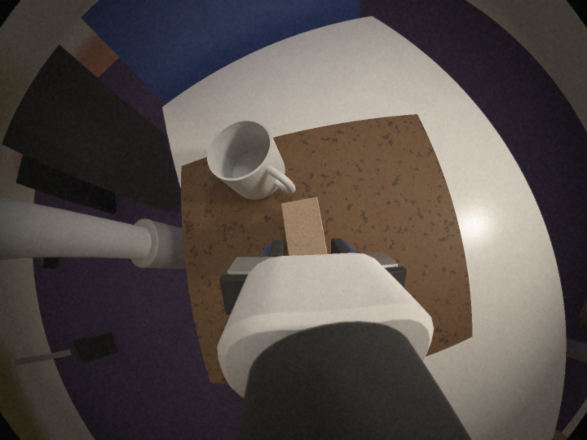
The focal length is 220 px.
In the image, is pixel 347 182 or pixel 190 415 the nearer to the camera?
pixel 347 182

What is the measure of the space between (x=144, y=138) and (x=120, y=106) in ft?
0.993

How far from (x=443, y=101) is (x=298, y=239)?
394mm

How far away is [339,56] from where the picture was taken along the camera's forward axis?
361 millimetres

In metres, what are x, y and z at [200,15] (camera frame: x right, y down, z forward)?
(-0.203, -0.445, 0.294)

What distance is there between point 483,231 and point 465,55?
95.33 inches

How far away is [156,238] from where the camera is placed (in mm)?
320

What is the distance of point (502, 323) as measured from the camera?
22.2 cm

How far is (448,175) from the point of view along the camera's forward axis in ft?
0.939

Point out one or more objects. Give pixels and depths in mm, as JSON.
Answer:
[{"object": "mug", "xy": [244, 156], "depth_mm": 338}, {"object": "box", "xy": [303, 227], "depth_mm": 206}]

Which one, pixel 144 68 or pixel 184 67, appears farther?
pixel 184 67

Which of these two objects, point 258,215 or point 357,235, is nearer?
point 357,235

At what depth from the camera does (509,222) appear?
0.251 metres

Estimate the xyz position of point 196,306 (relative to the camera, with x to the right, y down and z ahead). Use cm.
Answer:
(-15.7, 13.9, 30.8)

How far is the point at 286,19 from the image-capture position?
15.54 inches

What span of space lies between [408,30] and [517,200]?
7.652ft

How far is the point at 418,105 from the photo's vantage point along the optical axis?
12.44 inches

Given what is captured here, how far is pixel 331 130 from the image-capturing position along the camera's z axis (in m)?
0.328
